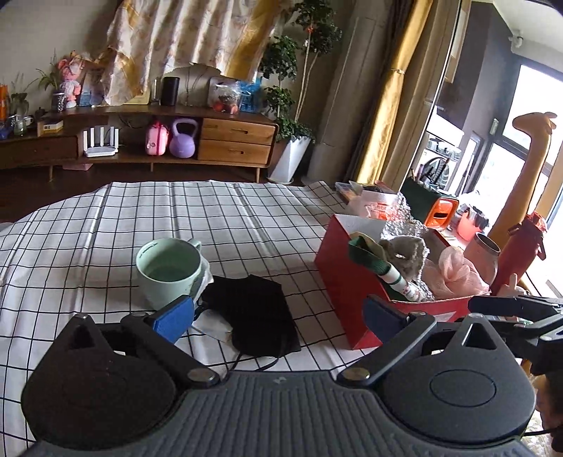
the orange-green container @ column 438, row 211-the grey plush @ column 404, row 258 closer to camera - the grey plush
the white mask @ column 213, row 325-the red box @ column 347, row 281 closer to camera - the white mask
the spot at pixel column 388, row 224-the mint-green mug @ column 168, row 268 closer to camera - the mint-green mug @ column 168, row 268
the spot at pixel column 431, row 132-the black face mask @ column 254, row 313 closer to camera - the black face mask @ column 254, row 313
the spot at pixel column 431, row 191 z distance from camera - 26.4 in
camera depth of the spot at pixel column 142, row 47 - 47.6 in
